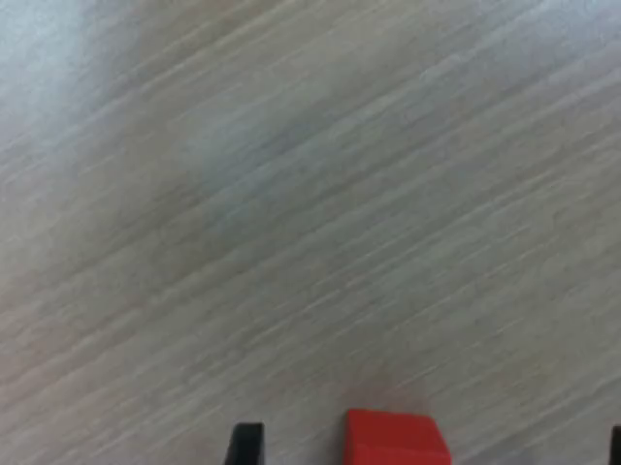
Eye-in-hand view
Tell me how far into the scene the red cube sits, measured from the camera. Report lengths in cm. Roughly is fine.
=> ~16 centimeters
